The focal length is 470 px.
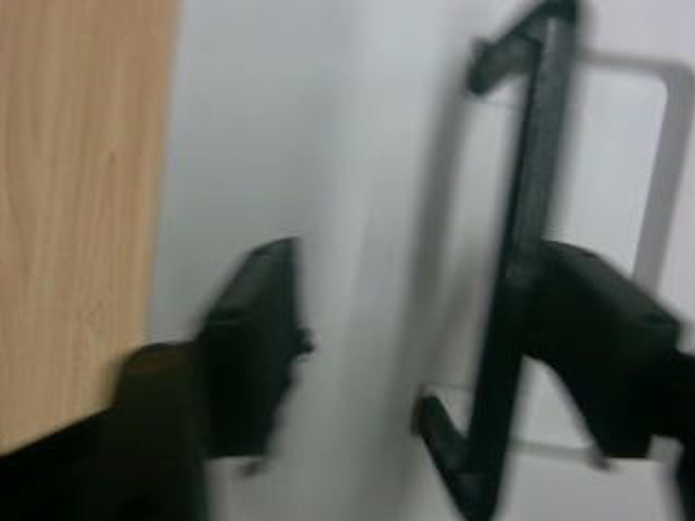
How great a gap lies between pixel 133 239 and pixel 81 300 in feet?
0.173

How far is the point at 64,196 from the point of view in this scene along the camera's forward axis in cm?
30.0

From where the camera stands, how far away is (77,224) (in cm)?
30.1

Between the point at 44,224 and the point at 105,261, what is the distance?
4.5 centimetres

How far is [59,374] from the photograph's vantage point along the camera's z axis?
31.1cm

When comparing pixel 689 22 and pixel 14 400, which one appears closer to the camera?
pixel 689 22

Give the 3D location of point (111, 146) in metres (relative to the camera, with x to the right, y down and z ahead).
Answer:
(-0.142, -0.069, 0.293)

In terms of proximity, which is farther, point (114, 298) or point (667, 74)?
point (114, 298)

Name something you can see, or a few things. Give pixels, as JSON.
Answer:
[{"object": "smooth white lid", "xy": [274, 131]}]

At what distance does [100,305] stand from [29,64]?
6.00 inches

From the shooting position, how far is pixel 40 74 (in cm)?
29.6

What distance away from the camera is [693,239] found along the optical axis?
244mm

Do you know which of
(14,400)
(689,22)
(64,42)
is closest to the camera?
(689,22)

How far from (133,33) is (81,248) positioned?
0.134 meters

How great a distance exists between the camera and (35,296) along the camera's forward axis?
309mm

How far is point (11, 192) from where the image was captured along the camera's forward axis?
1.001 feet

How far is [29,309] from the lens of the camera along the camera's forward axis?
31.0cm

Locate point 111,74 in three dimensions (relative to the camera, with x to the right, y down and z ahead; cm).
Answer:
(-14.0, -11.1, 28.9)
